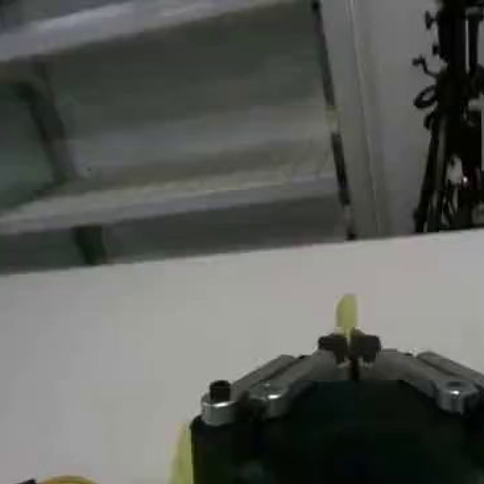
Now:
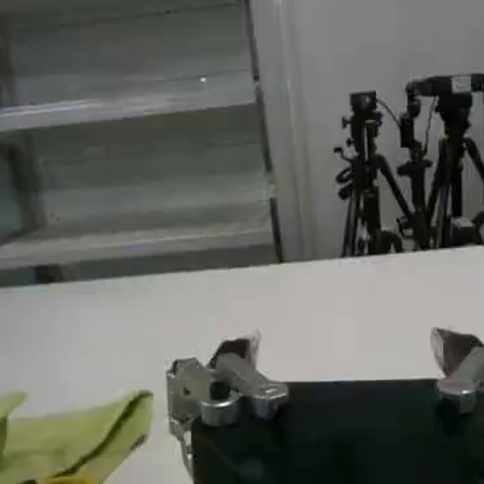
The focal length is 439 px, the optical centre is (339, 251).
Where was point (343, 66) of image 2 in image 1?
out of view
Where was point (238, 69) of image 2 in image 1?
out of view
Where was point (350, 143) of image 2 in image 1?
[436, 50]
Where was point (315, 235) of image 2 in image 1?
[384, 180]
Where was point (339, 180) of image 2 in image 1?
[418, 104]
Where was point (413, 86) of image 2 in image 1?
out of view
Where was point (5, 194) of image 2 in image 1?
[27, 143]
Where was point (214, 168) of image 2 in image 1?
[259, 98]
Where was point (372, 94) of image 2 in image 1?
out of view
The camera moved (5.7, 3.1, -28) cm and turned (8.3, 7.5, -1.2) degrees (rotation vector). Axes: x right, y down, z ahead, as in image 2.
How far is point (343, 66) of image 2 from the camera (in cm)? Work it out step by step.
Same point in image 1: out of view, so can't triangulate
Depth ~ 157.9 cm
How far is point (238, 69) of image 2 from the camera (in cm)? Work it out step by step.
Same point in image 1: out of view, so can't triangulate
Depth ~ 145.4 cm
